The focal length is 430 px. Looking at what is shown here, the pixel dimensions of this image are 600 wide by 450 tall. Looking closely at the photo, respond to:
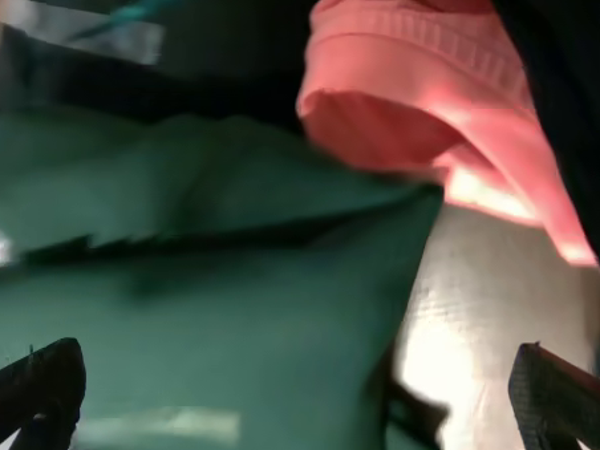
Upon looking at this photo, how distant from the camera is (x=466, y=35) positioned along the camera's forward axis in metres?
0.118

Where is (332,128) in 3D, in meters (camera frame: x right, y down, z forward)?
(0.010, -0.030, 0.131)

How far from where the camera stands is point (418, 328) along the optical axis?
0.162 meters

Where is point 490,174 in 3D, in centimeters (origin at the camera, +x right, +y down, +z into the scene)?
(5.6, -1.5, 12.6)

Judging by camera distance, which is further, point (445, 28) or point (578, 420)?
point (445, 28)

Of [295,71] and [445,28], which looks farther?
[295,71]

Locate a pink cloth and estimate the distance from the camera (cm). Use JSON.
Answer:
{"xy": [434, 89], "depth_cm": 12.0}

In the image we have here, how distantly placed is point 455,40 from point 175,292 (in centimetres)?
10.9

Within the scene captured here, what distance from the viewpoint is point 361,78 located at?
123 millimetres

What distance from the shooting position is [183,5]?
16.2cm

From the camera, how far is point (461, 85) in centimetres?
11.9

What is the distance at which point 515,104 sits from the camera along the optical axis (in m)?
0.119

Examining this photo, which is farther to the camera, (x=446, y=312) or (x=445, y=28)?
(x=446, y=312)

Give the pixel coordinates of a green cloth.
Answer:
(182,287)

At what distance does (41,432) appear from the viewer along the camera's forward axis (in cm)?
8.1

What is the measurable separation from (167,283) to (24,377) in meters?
0.054

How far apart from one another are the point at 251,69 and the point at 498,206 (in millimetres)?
98

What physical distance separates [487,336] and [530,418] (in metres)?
0.067

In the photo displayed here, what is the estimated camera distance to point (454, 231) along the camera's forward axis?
14.7 cm
